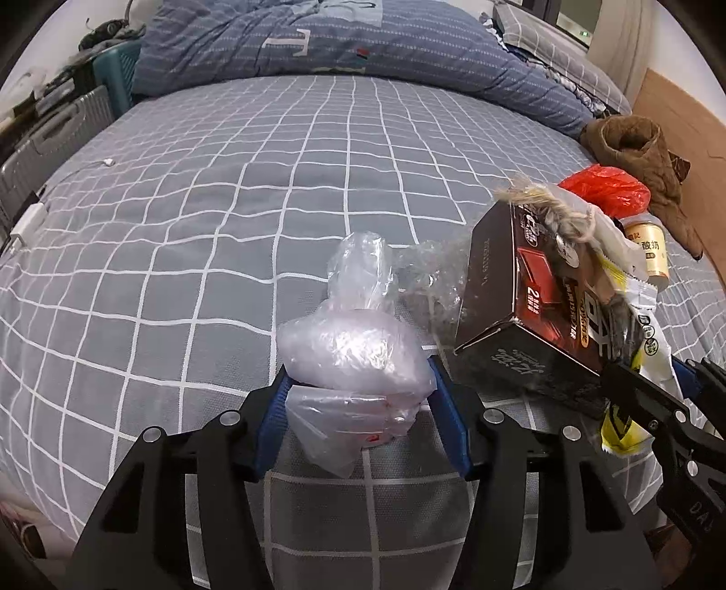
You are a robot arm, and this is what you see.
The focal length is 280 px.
Q: Estimate depth: point (x=303, y=474).
A) 49 mm
B) 217 mm
C) 103 mm
D) 455 mm
A: C)
Q: Compared with point (x=267, y=132), is point (x=336, y=300) closer to the camera?
A) No
B) Yes
A: B)
Q: what is distance of point (x=390, y=511) to the camera
A) 16 mm
B) 97 mm
C) 30 mm
D) 53 mm
A: B)
